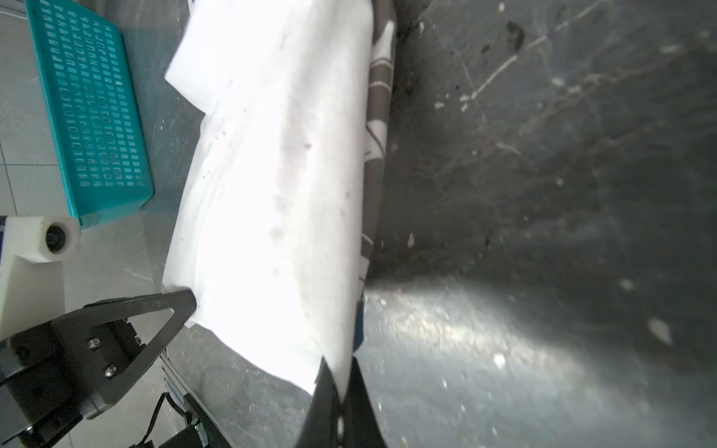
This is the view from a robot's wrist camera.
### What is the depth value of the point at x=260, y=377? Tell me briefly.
The point at x=260, y=377 is at a depth of 10.7 inches.

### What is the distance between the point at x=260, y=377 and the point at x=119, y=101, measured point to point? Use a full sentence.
The real-world distance between the point at x=260, y=377 and the point at x=119, y=101 is approximately 18.2 inches.

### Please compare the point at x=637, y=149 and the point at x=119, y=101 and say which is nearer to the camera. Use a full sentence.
Of the point at x=637, y=149 and the point at x=119, y=101, the lower depth value goes to the point at x=637, y=149.

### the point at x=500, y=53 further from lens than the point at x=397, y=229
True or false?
false

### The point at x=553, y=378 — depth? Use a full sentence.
Looking through the camera, the point at x=553, y=378 is about 3.9 inches away.

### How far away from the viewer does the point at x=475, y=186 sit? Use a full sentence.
The image puts the point at x=475, y=186 at a depth of 4.2 inches.

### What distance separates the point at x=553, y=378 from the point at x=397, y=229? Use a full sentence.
The estimated distance from the point at x=397, y=229 to the point at x=553, y=378 is 3.3 inches.

